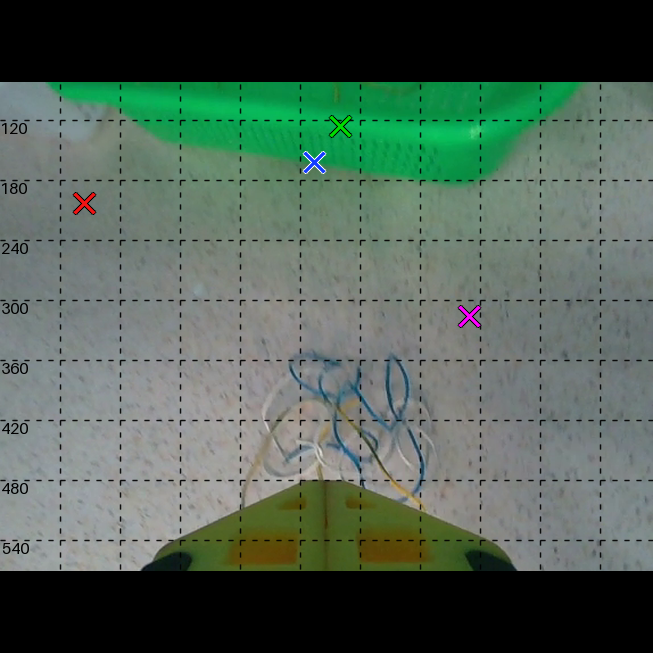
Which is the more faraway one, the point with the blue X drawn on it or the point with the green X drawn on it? point with the blue X drawn on it
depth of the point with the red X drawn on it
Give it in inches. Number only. 16.0
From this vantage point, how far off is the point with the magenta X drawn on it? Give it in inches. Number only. 11.0
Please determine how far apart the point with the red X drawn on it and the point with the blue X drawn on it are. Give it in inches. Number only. 8.8
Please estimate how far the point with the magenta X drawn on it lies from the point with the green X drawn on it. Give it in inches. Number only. 5.3
